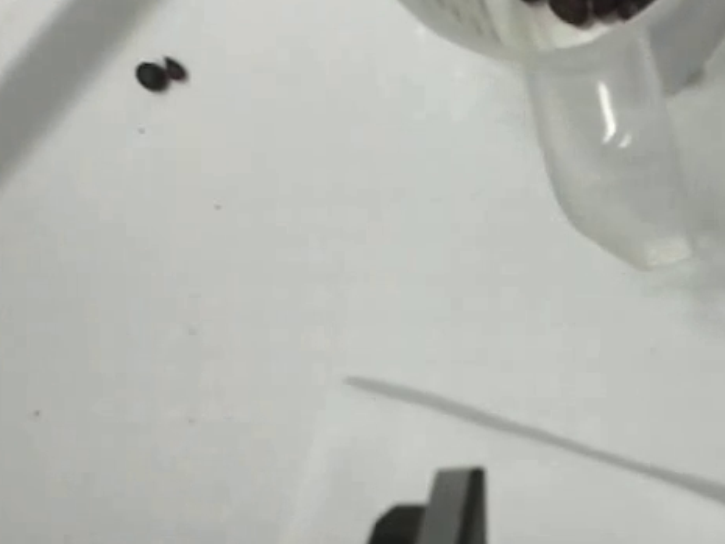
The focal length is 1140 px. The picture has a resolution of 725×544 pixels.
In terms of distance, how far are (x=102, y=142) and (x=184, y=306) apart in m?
0.06

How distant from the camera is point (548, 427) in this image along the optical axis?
1.035 ft

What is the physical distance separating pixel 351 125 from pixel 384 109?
1.1 centimetres

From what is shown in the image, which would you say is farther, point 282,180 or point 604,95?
point 282,180

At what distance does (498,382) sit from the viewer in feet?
1.06

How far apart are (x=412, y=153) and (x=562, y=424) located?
0.09 m

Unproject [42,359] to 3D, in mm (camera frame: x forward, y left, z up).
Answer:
(380, 97, -28)

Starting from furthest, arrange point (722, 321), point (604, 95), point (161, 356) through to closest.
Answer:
point (161, 356) → point (722, 321) → point (604, 95)

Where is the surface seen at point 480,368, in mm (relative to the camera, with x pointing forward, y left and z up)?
(324, -34, -27)

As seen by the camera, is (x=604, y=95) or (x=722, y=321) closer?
(x=604, y=95)

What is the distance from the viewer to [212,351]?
357 mm

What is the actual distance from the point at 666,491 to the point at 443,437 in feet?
0.22

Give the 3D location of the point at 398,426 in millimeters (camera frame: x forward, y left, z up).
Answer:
(330, -10, -44)

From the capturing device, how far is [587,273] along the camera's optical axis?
12.35 inches

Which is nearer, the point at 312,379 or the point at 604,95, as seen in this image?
the point at 604,95

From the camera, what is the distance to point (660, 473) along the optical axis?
0.989 feet

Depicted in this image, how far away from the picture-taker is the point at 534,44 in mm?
323

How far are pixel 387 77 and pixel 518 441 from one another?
112mm

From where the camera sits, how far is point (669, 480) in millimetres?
300

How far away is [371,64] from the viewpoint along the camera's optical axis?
0.34m

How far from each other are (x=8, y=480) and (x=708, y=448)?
0.22 meters

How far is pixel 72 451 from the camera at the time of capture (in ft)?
1.23

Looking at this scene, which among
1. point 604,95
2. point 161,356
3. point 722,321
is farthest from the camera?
point 161,356
